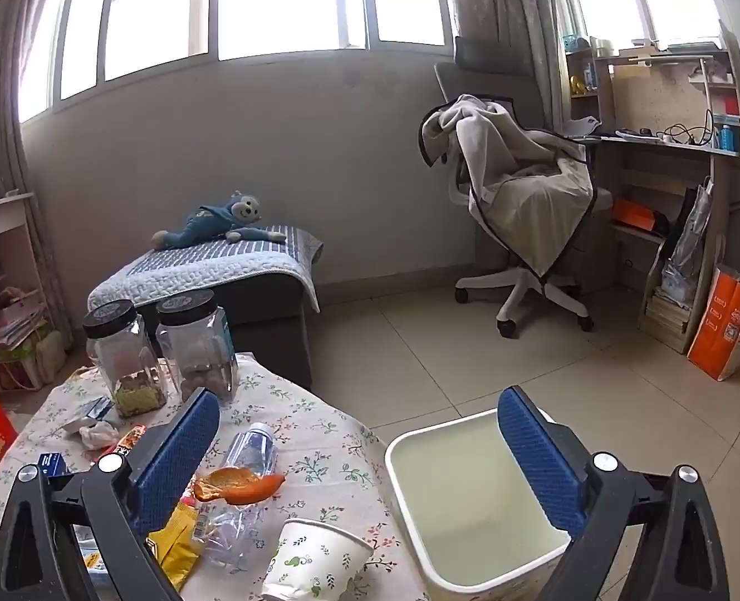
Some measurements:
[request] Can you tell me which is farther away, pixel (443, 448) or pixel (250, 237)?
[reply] Pixel (250, 237) is further away.
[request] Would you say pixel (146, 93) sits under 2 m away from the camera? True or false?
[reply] True
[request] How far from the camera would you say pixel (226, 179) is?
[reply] Close to 1.156 m.
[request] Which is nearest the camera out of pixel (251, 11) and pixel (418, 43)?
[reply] Pixel (251, 11) is the nearer one.
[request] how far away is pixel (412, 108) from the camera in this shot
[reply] Roughly 1.245 m.
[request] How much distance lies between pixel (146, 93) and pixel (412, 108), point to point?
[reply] I'd say 1.080 m.
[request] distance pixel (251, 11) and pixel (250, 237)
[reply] ~1.000 m
